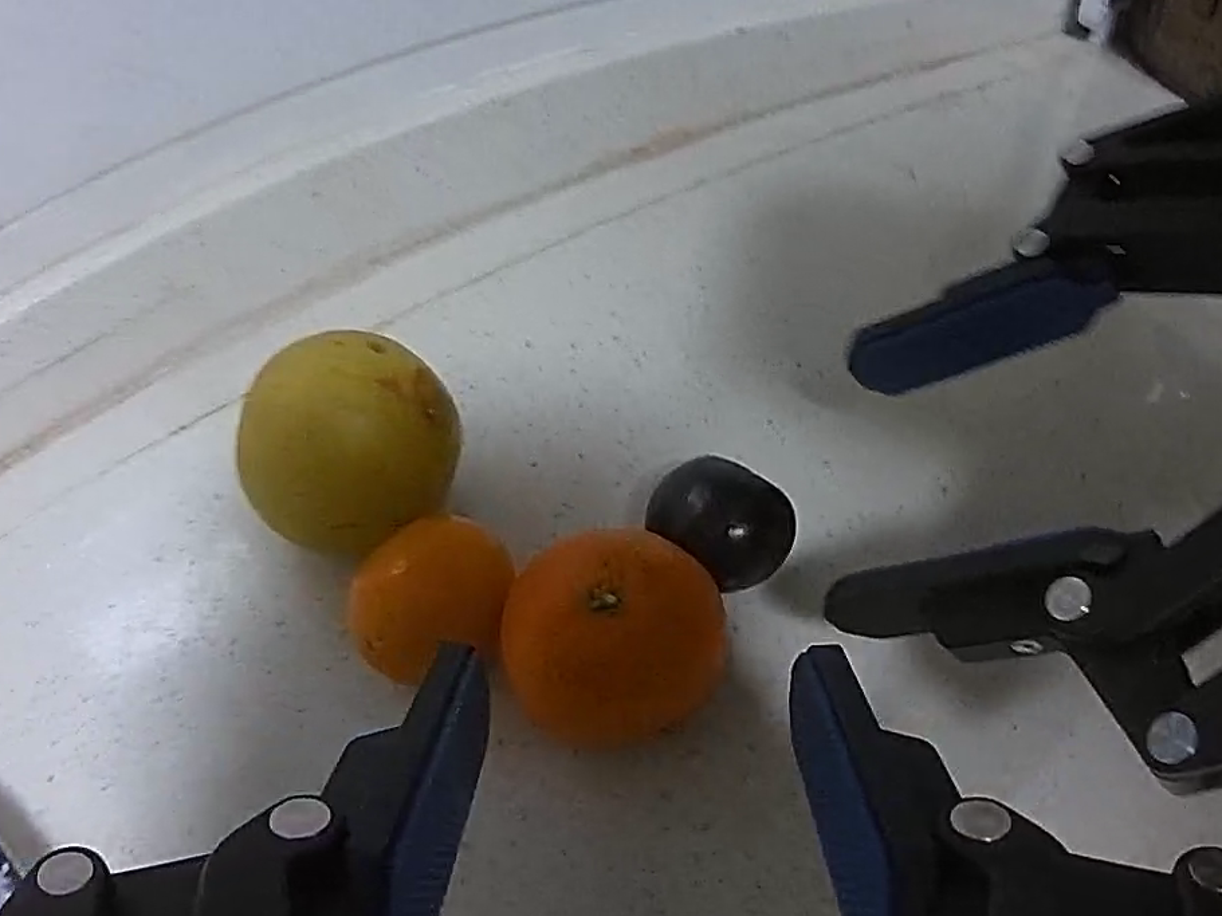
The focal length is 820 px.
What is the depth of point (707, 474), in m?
0.17
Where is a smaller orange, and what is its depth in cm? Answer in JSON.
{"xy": [435, 582], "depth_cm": 14.6}
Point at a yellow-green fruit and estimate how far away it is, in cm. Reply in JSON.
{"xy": [346, 424], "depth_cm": 15.2}
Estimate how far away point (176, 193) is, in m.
0.20
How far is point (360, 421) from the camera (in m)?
0.15
